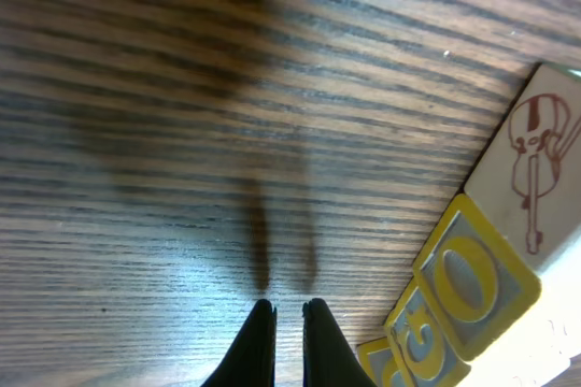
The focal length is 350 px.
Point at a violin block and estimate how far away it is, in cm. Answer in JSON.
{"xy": [548, 181], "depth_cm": 6.1}
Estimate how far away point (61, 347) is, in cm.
10.0
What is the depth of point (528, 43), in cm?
6.3
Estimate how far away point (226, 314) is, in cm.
10.2
